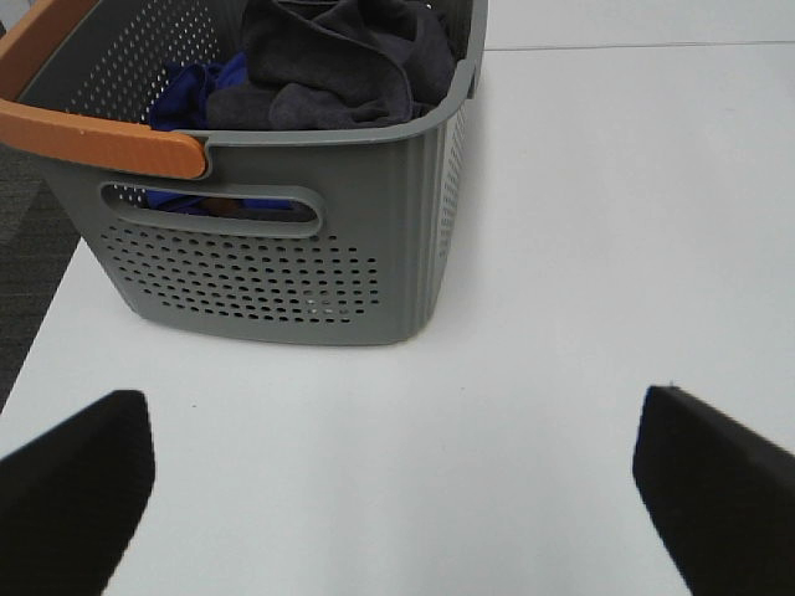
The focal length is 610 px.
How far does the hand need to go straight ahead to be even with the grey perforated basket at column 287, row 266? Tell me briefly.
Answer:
Approximately 240 mm.
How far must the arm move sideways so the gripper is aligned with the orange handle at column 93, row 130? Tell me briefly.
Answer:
Estimate: 139 mm to the left.
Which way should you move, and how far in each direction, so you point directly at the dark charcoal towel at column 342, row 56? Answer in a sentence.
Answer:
You'd go 33 mm to the left and 60 mm up.
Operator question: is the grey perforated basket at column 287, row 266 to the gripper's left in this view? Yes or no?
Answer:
Yes
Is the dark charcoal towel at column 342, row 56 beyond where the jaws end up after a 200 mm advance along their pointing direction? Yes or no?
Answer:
Yes
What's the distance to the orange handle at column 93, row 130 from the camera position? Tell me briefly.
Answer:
292 mm, roughly.
